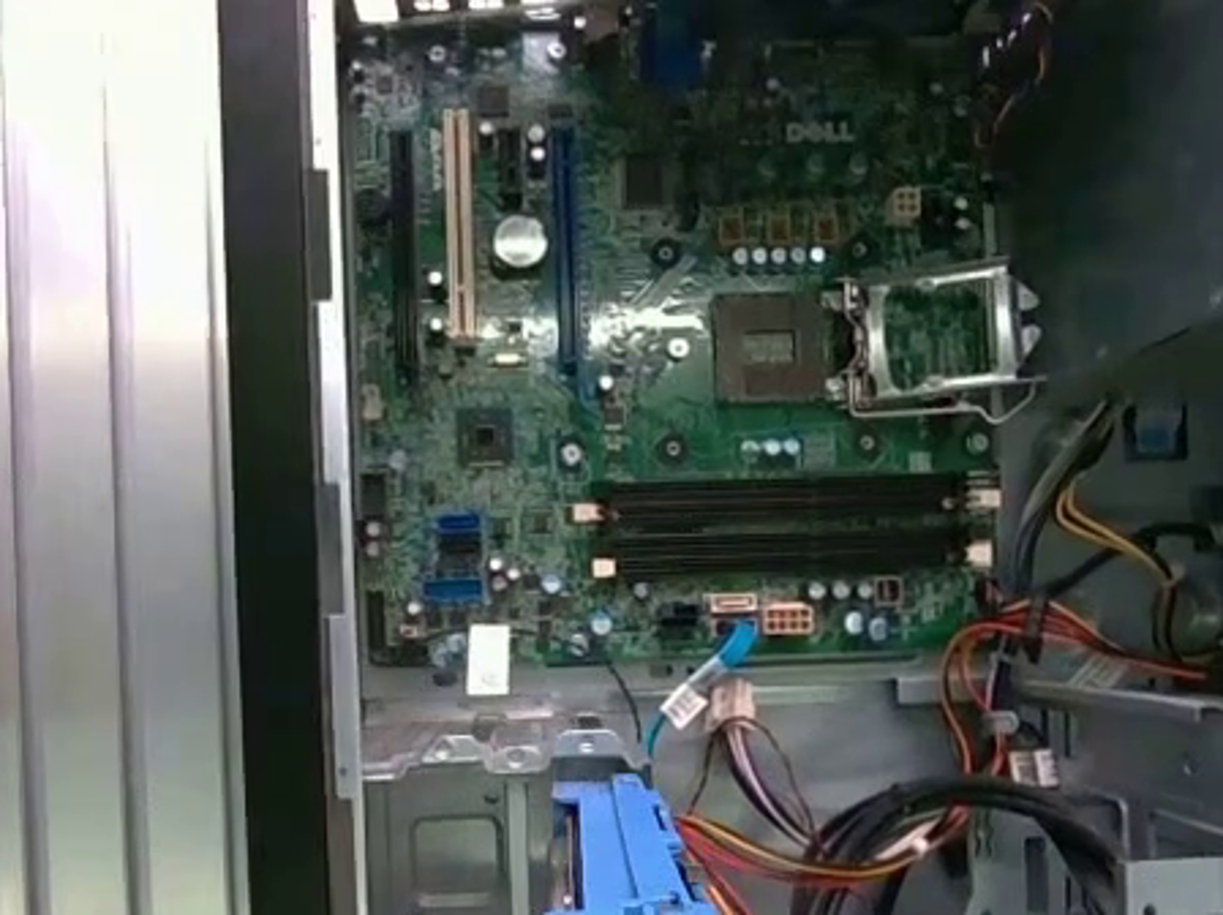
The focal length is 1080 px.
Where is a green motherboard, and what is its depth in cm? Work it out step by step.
Location: (616, 461)
Opposite edges: (668, 95), (678, 658)
Size in pixels = √((678 − 668)² + (658 − 95)²) = 563 px
True size ≈ 21.6 cm
Depth = focal length × true size ÷ size in pixels = 1080 × 21.6 ÷ 563 = 41.4 cm
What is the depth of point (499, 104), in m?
0.41
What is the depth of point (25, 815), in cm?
42.5
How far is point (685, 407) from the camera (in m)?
0.41
